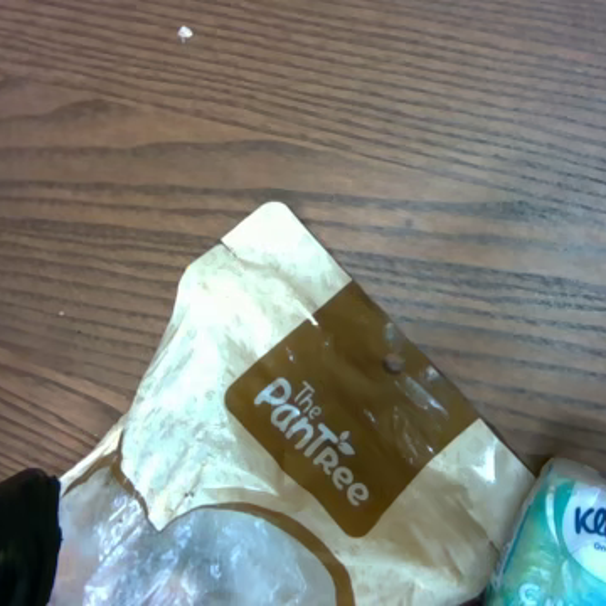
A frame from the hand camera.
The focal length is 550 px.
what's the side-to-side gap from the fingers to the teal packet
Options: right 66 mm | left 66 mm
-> right 66 mm
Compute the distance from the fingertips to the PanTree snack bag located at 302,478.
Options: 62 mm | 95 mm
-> 95 mm
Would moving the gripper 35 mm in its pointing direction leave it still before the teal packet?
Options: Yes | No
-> Yes
